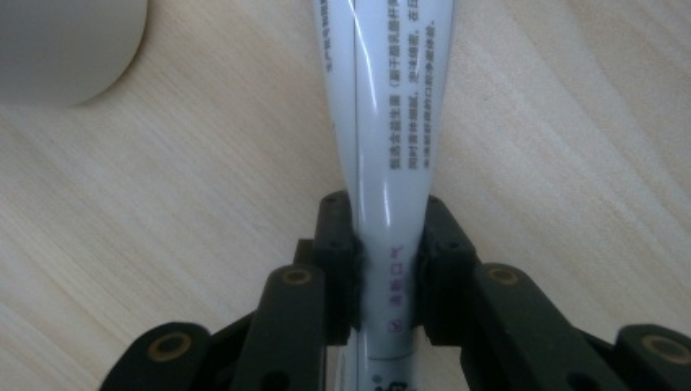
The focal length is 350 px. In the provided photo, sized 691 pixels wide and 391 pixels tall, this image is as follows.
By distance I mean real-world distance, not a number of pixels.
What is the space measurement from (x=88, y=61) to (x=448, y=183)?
0.359 feet

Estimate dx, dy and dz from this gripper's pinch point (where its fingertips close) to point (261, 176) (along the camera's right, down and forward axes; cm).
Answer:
(-3.6, -1.5, 0.4)

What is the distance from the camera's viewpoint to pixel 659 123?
0.101 metres

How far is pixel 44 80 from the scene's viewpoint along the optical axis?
0.091 meters

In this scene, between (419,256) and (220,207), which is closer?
(419,256)

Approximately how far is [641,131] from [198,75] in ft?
0.441

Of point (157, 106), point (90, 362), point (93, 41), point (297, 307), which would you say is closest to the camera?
point (297, 307)

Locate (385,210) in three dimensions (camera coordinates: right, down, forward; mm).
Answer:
(9, 3, 75)

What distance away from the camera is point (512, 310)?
0.198 feet

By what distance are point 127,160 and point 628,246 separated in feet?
0.540

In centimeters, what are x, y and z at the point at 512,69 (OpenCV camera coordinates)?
(4.9, -3.7, 10.2)

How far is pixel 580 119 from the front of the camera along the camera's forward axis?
103 millimetres

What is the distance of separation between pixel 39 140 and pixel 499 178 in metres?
0.155

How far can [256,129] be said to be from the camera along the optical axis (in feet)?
0.373

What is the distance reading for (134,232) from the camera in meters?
0.125

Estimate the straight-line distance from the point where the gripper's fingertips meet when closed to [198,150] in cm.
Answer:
6.2

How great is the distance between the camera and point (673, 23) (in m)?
0.095

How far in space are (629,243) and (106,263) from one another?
17.7 centimetres

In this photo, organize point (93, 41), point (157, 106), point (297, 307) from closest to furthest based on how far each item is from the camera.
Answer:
point (297, 307) < point (93, 41) < point (157, 106)

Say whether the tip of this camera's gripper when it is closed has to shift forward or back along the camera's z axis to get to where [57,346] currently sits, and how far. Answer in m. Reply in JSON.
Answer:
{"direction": "forward", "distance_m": 0.025}

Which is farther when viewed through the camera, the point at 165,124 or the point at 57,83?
the point at 165,124

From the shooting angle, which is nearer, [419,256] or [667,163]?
[419,256]

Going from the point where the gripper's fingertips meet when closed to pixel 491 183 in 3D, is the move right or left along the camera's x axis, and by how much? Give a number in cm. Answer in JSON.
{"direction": "right", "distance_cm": 3.7}

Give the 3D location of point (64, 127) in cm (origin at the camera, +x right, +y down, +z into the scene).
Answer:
(-9.5, -2.3, 12.0)

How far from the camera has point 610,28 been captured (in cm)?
9.7

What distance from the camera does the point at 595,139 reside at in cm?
10.3

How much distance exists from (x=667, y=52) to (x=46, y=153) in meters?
0.196
